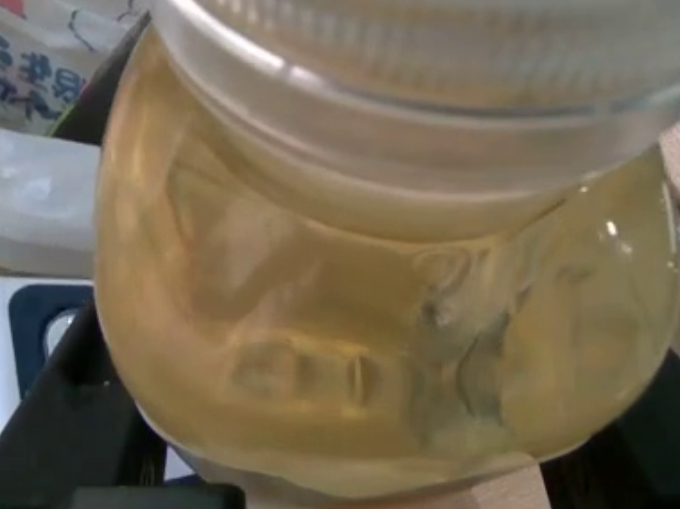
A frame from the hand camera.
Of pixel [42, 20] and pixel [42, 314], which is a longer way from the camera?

Pixel [42, 20].

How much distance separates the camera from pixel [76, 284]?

0.211 m.

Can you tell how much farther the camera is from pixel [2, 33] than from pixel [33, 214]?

0.104 m.

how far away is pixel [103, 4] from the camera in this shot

0.363 m.

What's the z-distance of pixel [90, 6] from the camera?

0.363 m.

